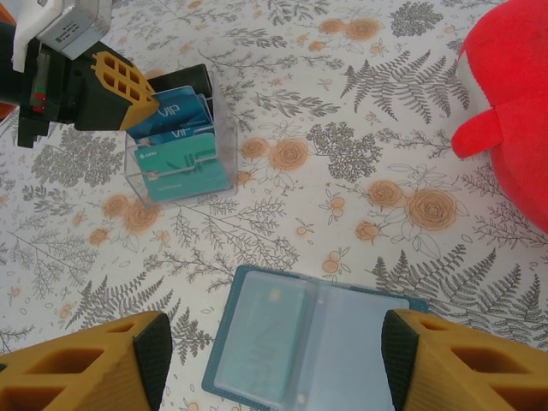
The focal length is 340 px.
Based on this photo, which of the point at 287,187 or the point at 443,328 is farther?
the point at 287,187

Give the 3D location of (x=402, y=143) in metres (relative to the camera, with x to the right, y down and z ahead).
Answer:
(0.122, -0.059, 0.324)

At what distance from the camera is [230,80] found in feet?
1.418

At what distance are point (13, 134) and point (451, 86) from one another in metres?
0.606

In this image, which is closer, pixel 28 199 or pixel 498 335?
pixel 498 335

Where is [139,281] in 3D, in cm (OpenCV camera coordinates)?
(-13.3, 7.6, 33.2)

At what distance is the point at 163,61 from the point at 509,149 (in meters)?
0.450

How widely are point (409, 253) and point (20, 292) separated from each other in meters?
0.405

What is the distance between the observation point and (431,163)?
0.306m

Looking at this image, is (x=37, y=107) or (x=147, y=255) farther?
(x=147, y=255)

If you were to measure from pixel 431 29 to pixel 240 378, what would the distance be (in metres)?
0.409

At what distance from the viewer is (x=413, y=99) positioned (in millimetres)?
343

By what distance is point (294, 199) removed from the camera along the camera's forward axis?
32.7 cm

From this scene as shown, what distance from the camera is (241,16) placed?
492mm

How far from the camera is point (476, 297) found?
24.7cm

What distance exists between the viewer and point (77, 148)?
45.5cm

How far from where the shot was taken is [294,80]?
0.401m

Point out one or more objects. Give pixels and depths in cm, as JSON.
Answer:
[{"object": "slate-blue bifold card holder", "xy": [351, 342], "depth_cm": 24.8}, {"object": "red plush toy", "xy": [505, 94], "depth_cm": 24.5}]
